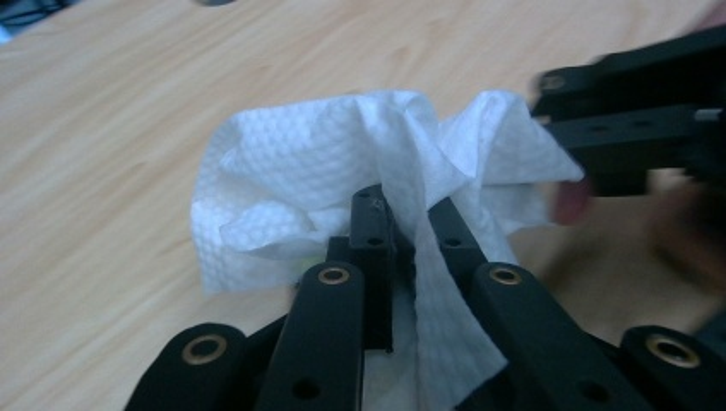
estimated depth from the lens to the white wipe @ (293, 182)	10.3cm.
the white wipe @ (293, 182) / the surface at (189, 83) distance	18.4cm.
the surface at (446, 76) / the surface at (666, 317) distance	16.5cm.
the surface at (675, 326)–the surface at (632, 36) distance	18.5cm.
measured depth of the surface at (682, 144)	9.7cm.
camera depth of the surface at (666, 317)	15.0cm.
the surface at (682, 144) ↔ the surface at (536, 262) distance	8.1cm.
